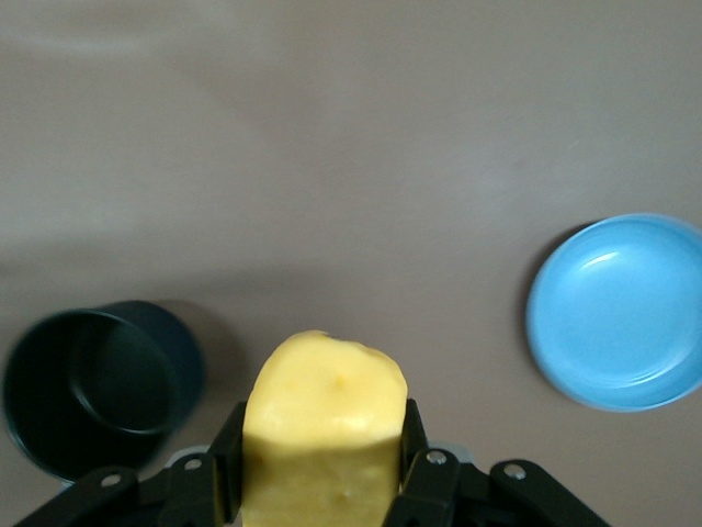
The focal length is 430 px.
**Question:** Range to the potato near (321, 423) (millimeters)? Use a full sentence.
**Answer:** The camera is separated from the potato near (321, 423) by 129 mm.

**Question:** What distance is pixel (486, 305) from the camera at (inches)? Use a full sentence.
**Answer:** Looking through the camera, pixel (486, 305) is about 18 in away.

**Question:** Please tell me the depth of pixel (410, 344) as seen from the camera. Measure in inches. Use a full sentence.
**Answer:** The depth of pixel (410, 344) is 18 in.

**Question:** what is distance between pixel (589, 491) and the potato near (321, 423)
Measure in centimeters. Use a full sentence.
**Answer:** The 3D distance between pixel (589, 491) and the potato near (321, 423) comes to 47 cm.

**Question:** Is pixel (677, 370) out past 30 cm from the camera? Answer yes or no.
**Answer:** yes

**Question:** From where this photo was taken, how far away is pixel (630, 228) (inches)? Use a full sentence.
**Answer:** The distance from the camera to pixel (630, 228) is 17 in.

